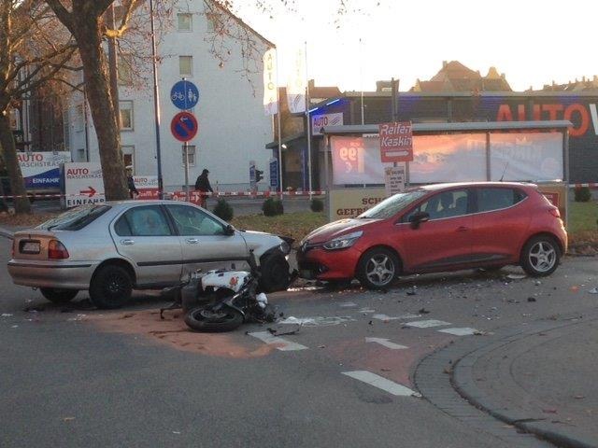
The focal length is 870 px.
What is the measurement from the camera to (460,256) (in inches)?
535

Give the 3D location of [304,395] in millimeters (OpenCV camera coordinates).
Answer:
(42, 1405, 7164)

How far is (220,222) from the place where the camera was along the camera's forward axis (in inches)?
511

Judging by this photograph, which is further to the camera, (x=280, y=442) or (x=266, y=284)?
(x=266, y=284)

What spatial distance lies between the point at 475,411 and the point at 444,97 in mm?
42570

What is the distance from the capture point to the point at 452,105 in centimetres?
4944

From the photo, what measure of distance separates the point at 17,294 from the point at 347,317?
18.9ft

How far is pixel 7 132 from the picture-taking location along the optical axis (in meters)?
37.5

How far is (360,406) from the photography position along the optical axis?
682 cm

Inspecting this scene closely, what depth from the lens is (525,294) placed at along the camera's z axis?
12.7m

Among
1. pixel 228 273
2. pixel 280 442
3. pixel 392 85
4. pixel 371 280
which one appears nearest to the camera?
pixel 280 442

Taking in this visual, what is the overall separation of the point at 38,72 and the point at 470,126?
22.5 metres

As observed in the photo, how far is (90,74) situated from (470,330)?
43.1 feet

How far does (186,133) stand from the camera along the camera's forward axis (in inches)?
737

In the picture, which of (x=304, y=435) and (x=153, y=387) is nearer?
(x=304, y=435)

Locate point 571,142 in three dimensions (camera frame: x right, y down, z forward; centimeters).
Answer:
(1570, -471, 5041)

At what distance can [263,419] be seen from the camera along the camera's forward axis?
6402mm

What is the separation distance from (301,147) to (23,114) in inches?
1388

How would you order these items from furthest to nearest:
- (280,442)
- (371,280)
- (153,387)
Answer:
(371,280) > (153,387) > (280,442)

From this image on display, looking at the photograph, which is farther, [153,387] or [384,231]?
[384,231]

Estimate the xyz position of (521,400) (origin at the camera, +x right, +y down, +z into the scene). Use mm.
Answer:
(1749, 1390, 6863)

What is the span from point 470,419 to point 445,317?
445 centimetres

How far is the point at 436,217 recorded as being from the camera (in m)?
13.6
